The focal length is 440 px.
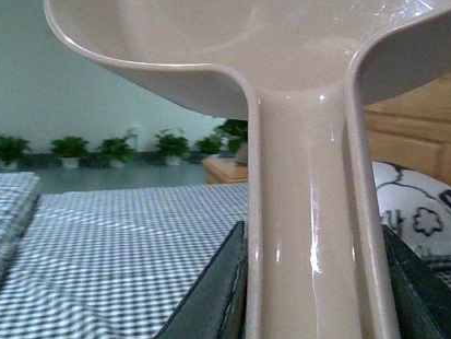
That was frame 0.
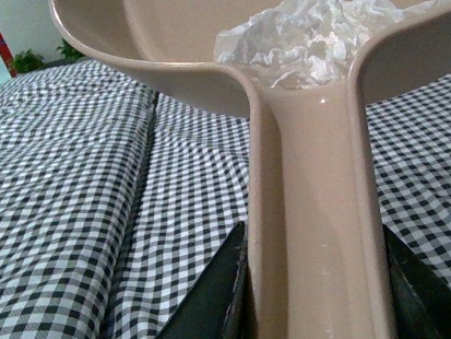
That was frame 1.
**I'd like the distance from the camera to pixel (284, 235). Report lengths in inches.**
3.7

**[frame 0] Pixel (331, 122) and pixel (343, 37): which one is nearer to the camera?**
pixel (331, 122)

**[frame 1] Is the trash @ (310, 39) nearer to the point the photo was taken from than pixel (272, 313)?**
no

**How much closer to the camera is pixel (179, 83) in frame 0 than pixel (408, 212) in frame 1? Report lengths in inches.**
15.6

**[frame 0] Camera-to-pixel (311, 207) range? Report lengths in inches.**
3.7

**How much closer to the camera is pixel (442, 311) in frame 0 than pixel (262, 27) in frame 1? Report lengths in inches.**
4.0

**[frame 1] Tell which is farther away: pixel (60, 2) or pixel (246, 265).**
pixel (60, 2)

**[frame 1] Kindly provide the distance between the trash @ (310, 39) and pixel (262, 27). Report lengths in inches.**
0.9

